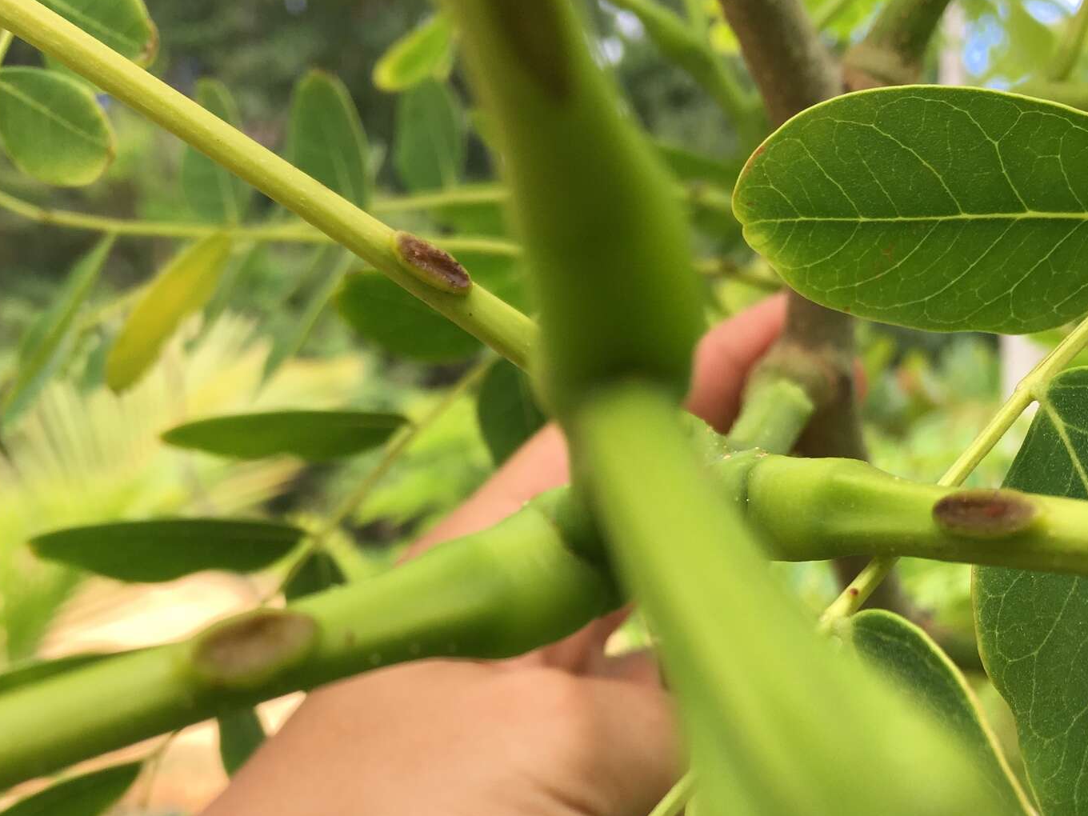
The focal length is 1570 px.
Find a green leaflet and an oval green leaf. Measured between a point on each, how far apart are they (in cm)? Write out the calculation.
Green leaflet: pixel (954, 715), depth ≈ 17.2 cm
Oval green leaf: pixel (168, 545), depth ≈ 26.3 cm
Offset across the image ≈ 10.6 cm
Depth offset = 26.3 - 17.2 = 9.1 cm
Total distance = √(offset across the image² + depth offset²) = √(10.6² + 9.1²) = 14.0 cm
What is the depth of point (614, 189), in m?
0.107
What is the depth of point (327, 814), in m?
0.301
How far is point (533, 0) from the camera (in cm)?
10.1
